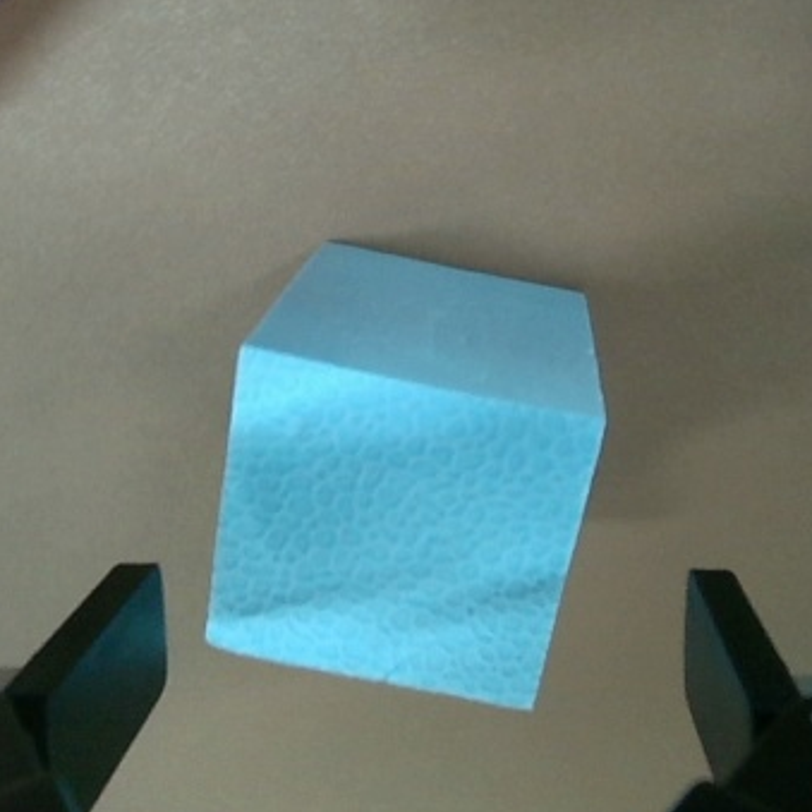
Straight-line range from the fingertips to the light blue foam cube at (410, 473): 3 centimetres.
